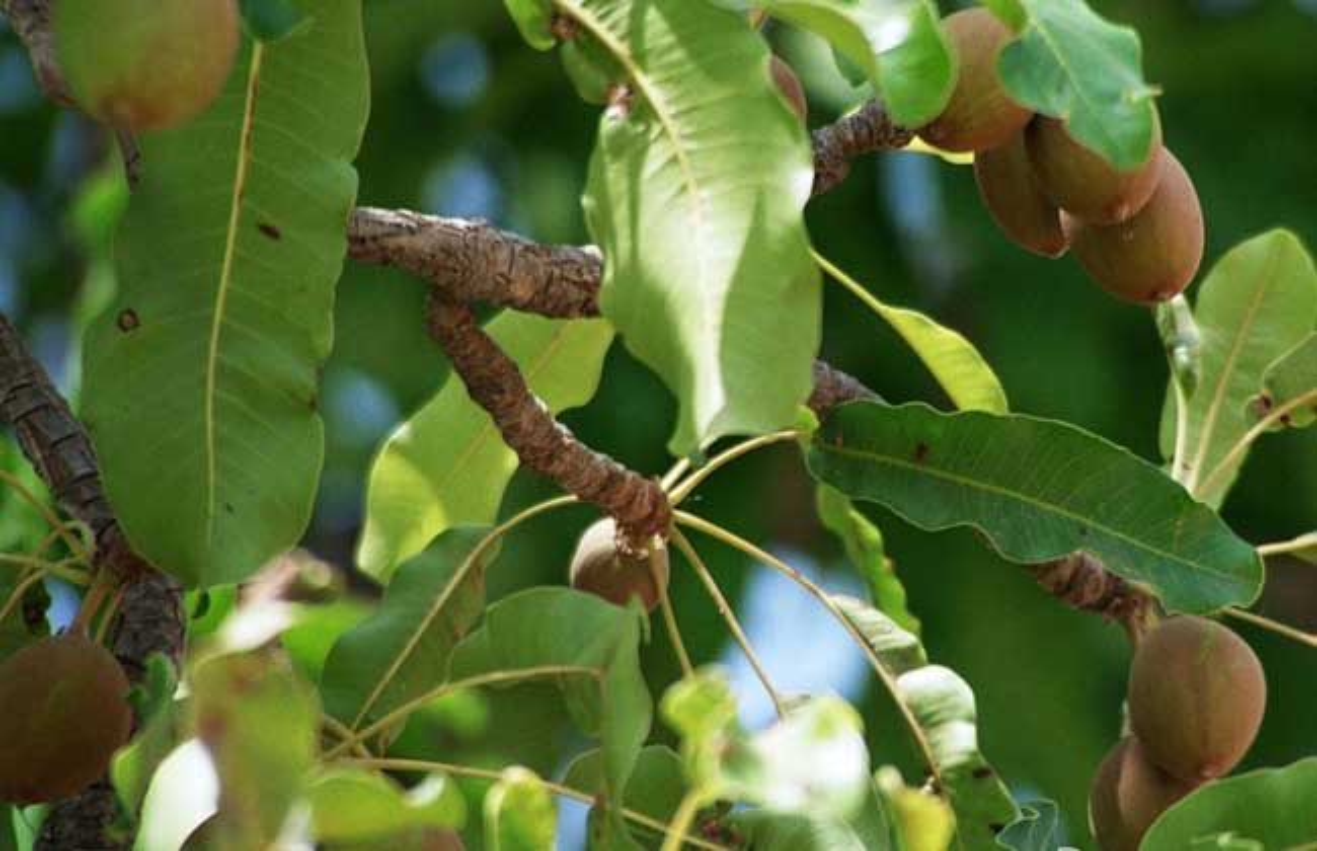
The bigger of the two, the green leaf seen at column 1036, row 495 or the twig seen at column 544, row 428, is the green leaf.
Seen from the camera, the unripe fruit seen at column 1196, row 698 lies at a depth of 4.2 feet.
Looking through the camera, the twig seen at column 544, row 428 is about 4.1 feet away.
